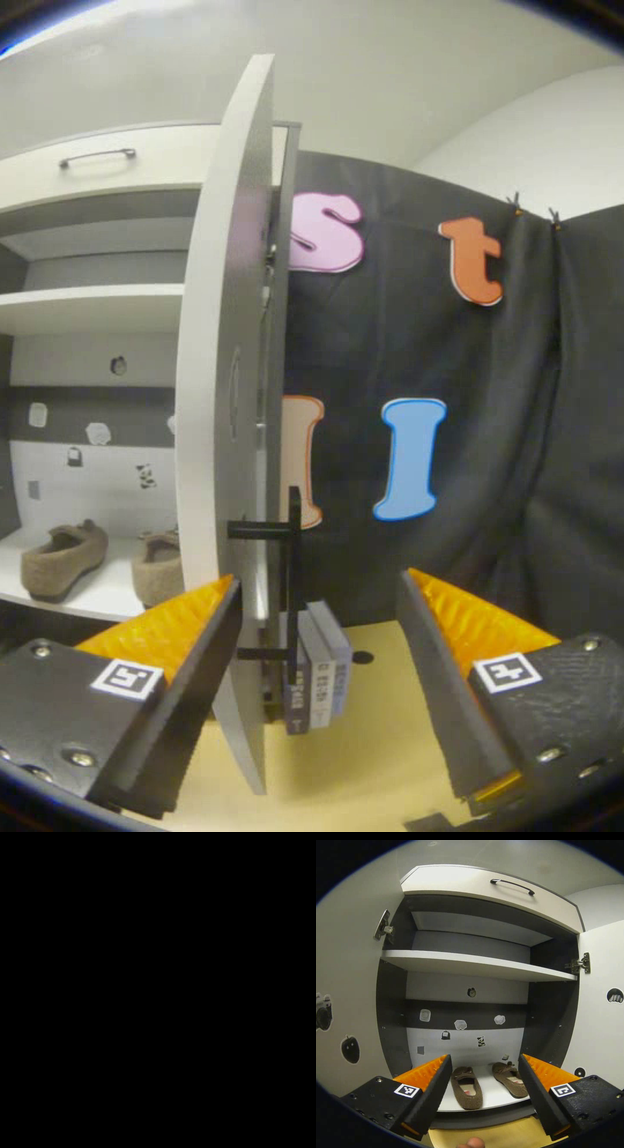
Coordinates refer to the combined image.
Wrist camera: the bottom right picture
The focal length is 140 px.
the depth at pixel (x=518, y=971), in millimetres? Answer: 305 millimetres
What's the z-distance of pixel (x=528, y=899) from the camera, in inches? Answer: 9.5 inches
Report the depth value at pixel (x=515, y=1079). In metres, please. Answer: 0.356 metres
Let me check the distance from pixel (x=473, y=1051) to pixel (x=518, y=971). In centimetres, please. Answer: 39.9 centimetres
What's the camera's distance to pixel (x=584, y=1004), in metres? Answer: 0.283 metres
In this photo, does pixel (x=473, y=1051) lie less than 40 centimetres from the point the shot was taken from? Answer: No
